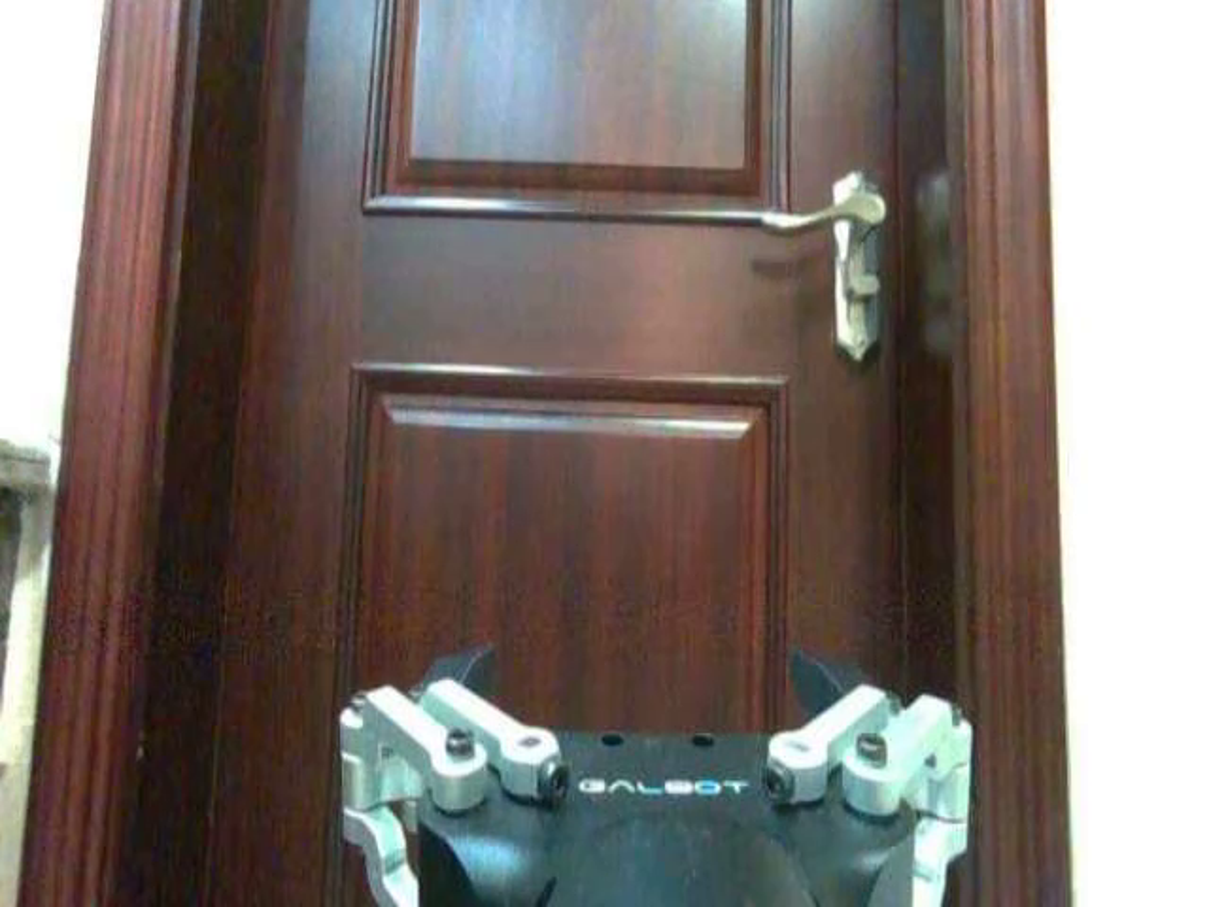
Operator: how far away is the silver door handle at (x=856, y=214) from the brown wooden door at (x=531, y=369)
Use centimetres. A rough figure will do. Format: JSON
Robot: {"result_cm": 33}
